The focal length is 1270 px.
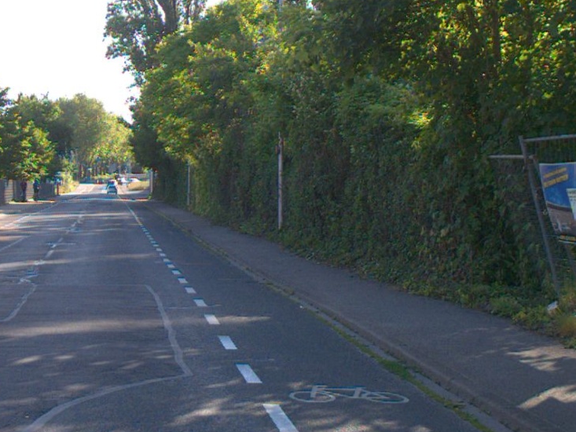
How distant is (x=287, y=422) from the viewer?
8.67 m

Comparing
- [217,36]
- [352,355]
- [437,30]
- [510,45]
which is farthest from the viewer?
[217,36]

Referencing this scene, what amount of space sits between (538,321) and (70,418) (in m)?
6.46

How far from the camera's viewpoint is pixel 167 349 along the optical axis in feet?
39.8

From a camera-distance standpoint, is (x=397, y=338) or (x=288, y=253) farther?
(x=288, y=253)

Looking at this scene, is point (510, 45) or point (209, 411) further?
point (510, 45)

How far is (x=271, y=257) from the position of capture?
2766cm

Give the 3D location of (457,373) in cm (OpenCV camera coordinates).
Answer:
(137, 123, 1067)

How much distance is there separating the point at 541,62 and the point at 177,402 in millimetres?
8465

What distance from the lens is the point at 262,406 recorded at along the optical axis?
9.17 m

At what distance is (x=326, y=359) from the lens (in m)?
11.8

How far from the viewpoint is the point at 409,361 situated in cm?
1176

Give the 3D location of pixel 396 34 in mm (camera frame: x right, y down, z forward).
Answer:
(1428, -2314, 17116)

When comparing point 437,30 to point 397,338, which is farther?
point 437,30

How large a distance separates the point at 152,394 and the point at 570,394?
3.08m

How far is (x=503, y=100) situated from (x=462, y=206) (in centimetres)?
143

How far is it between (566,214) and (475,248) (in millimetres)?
3565

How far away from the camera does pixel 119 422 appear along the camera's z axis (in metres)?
8.49

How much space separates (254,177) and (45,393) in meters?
31.4

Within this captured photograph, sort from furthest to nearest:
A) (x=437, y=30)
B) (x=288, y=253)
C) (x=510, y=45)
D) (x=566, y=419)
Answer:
(x=288, y=253)
(x=510, y=45)
(x=437, y=30)
(x=566, y=419)

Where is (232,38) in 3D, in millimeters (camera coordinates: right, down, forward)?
(-1942, -5916, 44495)

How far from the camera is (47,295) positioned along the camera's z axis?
1743cm

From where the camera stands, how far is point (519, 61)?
18003 mm
